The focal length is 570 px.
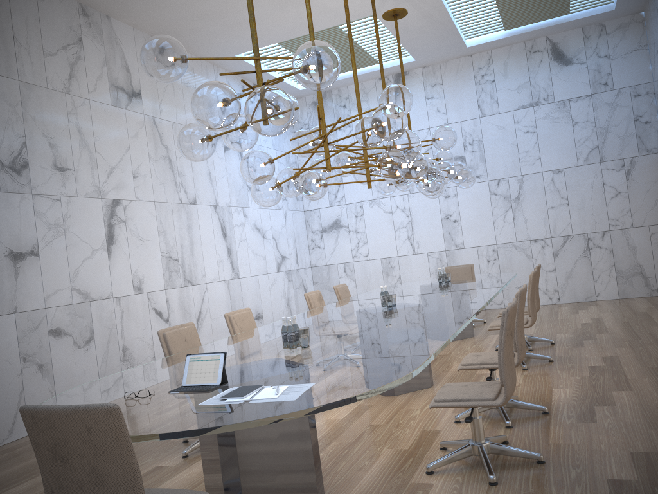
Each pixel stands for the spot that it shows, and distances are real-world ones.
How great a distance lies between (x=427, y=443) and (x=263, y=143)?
8227 mm

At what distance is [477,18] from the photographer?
966cm

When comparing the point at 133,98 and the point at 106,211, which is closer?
the point at 106,211

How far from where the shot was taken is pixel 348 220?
12.3 m

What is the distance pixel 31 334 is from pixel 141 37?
4561 millimetres

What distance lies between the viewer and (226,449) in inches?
115

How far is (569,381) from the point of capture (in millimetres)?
5234

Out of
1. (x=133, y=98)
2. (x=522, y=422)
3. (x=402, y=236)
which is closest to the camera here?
(x=522, y=422)

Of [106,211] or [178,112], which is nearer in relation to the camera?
[106,211]

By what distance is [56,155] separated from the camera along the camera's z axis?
6567 mm

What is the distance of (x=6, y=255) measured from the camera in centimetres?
582

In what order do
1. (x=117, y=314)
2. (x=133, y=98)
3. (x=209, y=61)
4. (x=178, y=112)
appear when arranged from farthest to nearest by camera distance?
(x=209, y=61) > (x=178, y=112) > (x=133, y=98) > (x=117, y=314)

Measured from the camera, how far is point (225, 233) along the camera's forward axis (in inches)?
378

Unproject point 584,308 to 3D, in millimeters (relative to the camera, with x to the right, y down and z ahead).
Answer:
(4357, 1047, 9720)

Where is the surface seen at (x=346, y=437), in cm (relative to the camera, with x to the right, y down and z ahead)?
(14, 148, 444)

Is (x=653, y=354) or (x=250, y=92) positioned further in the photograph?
(x=653, y=354)

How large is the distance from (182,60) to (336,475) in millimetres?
2778

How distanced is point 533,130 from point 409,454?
27.7ft

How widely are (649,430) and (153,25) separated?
769 centimetres

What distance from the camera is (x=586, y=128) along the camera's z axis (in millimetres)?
10433

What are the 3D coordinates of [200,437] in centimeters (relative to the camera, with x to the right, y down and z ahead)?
(-74, 109, 328)

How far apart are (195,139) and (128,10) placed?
460 centimetres

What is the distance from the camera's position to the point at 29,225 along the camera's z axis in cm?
611
